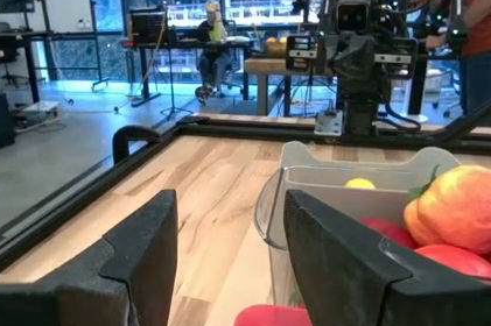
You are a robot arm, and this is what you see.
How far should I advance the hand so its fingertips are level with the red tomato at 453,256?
0.124 m.
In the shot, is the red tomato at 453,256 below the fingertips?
Yes.
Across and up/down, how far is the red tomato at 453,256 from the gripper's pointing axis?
Right: 0.170 m, then down: 0.109 m.
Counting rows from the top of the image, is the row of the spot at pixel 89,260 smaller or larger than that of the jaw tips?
Larger.
